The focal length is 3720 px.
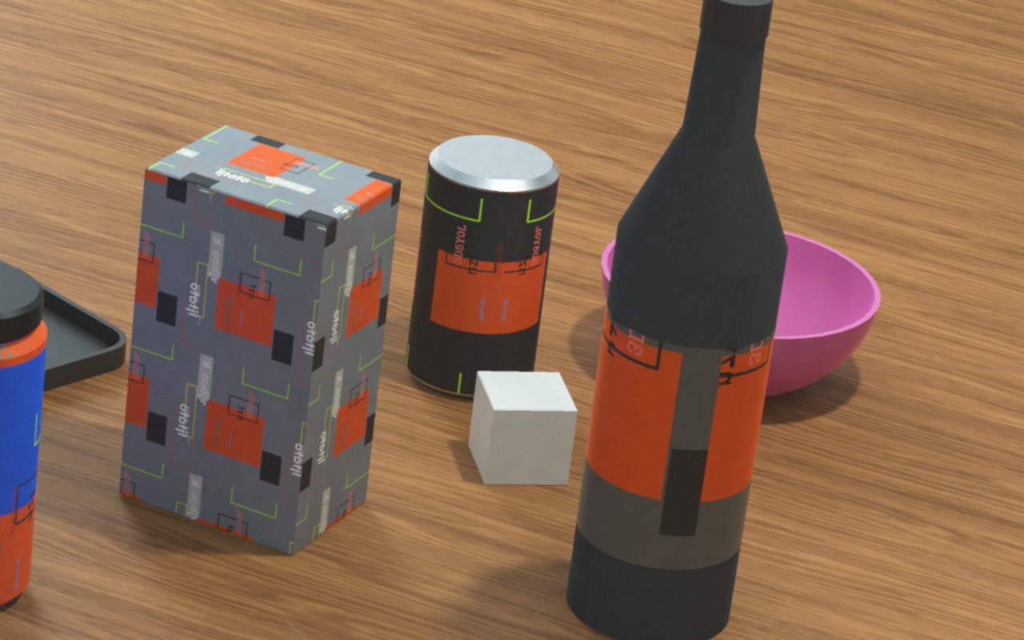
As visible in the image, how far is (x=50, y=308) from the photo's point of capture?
1.92m

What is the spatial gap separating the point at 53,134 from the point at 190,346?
1.532ft

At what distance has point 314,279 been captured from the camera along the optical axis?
1662 mm

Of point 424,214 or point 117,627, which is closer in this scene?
point 117,627

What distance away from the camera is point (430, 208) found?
6.105 ft

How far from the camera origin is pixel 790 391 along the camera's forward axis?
1.94 m

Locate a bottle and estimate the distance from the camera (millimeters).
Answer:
[684, 360], 1622 millimeters

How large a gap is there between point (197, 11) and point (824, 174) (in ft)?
1.38

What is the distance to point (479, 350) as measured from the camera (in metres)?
1.87

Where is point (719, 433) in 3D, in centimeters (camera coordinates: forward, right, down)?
(164.1, 9.2, 5.0)

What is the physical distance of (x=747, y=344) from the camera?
1627 mm

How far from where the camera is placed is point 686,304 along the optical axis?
63.42 inches

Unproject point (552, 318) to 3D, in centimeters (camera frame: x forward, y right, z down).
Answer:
(199.1, 2.2, -0.1)

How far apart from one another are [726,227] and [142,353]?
293 mm

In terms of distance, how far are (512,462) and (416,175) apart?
0.38m

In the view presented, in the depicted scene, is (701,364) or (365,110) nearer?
(701,364)

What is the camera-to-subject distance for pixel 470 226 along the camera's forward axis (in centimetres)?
184.6

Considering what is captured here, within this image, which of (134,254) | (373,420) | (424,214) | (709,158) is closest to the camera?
(709,158)

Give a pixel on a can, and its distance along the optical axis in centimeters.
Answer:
(481, 262), 185.3 centimeters
